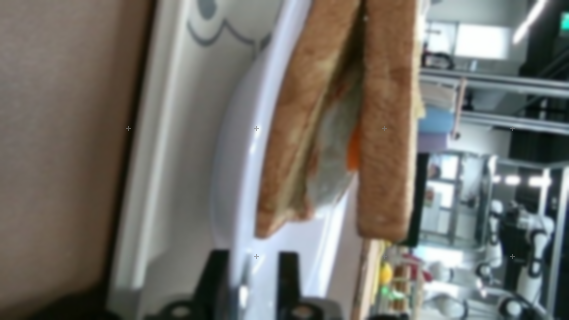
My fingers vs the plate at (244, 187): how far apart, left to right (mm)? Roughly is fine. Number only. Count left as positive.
2
